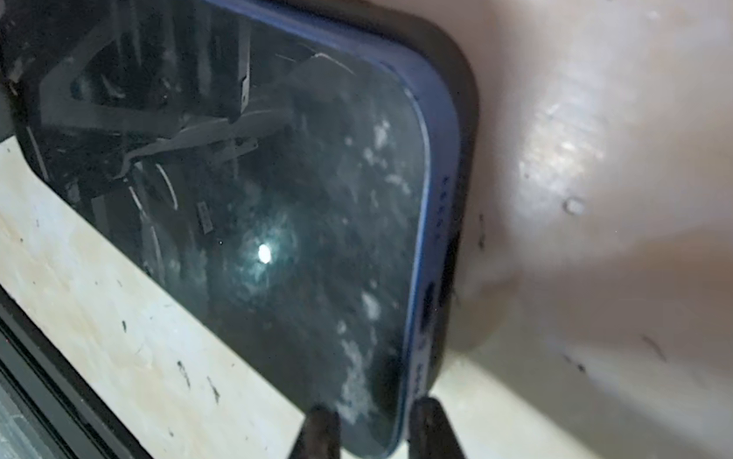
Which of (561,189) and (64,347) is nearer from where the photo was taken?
(561,189)

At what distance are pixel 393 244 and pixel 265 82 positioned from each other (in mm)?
32

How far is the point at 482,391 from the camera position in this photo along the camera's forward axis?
0.378 ft

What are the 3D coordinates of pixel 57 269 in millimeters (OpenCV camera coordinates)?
(-113, 12, 224)

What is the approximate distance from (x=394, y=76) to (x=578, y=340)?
0.050 meters

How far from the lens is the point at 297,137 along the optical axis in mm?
94

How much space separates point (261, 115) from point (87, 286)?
0.142m

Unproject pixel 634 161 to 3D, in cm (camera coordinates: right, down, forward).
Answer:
(3.7, -0.9, 8.0)

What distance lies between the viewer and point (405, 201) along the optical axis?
0.280 feet

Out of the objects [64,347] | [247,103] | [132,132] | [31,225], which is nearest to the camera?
[247,103]

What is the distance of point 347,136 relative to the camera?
8.8 centimetres

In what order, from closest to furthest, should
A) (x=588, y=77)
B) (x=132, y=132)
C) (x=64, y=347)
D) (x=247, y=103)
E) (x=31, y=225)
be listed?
1. (x=588, y=77)
2. (x=247, y=103)
3. (x=132, y=132)
4. (x=31, y=225)
5. (x=64, y=347)

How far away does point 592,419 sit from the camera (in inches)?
4.03

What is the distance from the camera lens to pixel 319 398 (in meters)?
0.119

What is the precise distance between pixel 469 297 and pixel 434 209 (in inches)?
1.12

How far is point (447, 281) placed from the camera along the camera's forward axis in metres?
0.101

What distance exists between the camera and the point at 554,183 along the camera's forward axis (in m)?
0.089

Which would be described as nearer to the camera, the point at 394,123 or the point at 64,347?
the point at 394,123

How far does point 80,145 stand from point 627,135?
0.419 feet

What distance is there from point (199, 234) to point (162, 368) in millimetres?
87

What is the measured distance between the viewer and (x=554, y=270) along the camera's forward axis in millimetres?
95

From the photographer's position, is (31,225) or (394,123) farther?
(31,225)

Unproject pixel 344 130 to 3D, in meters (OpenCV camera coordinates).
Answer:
(-0.003, -0.014, 0.087)
